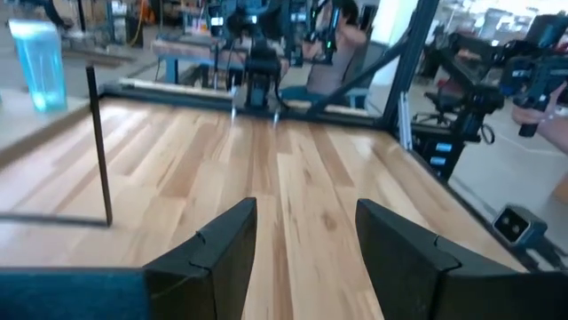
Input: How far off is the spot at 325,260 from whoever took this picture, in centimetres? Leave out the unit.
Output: 33.5
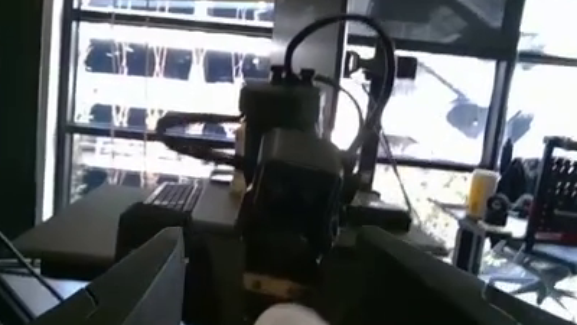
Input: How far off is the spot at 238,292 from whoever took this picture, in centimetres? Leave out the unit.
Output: 25.3
